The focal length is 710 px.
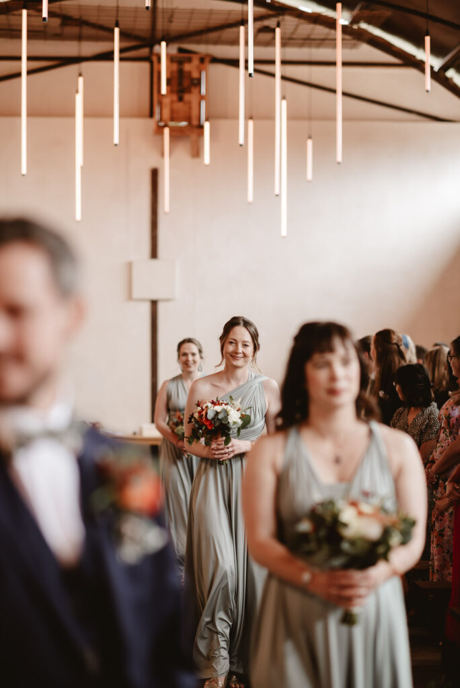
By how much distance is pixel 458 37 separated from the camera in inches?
323

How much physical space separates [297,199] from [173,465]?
5.24m

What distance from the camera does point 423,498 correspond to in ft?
7.34

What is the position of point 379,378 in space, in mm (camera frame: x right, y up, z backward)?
(1222, -283, -5809)

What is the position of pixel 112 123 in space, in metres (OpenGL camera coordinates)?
(-1.72, 3.23, -10.41)

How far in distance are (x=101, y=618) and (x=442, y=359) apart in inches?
214

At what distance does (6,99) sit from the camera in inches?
409

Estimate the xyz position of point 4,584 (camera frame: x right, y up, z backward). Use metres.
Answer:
(-0.34, -0.36, -1.06)

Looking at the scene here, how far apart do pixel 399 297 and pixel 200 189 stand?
3386 mm

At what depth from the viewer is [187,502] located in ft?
22.4

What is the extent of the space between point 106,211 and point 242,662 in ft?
24.8

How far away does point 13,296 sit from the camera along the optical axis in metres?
1.09

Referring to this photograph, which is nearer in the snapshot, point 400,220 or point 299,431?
point 299,431

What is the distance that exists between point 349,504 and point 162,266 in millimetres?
8679

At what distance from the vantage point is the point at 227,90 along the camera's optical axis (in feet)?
34.4

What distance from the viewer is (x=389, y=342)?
5.73m

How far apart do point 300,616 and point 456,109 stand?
10.2 meters

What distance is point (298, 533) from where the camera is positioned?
2.00 meters

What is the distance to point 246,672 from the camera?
4.13m

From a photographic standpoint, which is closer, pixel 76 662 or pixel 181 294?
pixel 76 662

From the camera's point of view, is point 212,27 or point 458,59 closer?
point 458,59

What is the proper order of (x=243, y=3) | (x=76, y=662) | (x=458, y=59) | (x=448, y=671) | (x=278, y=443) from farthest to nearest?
(x=243, y=3) > (x=458, y=59) > (x=448, y=671) > (x=278, y=443) > (x=76, y=662)

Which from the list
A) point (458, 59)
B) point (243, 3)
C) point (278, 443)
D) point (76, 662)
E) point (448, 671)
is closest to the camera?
point (76, 662)
